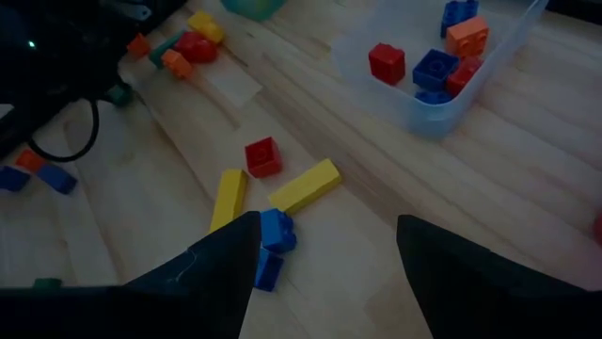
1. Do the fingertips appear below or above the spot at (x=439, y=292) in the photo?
Above.
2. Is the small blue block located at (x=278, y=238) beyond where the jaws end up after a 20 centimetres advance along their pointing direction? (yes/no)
No.
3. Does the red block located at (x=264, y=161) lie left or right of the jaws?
left
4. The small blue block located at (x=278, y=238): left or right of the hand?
left
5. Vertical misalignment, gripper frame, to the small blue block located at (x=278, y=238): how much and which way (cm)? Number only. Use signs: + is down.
+9.0
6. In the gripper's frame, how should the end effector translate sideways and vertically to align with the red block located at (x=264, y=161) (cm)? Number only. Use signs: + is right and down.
(-5.3, +4.7)
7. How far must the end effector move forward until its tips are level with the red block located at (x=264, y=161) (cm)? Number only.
20.6
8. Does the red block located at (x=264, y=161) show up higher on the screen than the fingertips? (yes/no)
Yes.
